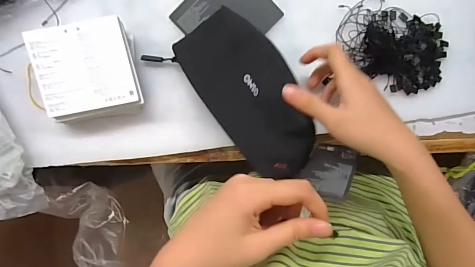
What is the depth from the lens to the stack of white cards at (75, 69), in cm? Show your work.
Edge pixels: (29, 71), (132, 52)
True size across the line of sight: about 11.7 cm
Apparent size = sqrt((132 - 29)^2 + (71 - 52)^2) = 105 px
Focal length: about 320 px
Distance = focal length * true size / apparent size = 320 * 11.7 / 105 = 35.7 cm
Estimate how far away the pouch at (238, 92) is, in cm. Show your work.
Edge pixels: (185, 35), (309, 158)
True size across the line of sight: about 18.6 cm
Apparent size = sqrt((309 - 185)^2 + (158 - 35)^2) = 175 px
Distance = focal length * true size / apparent size = 320 * 18.6 / 175 = 34.0 cm
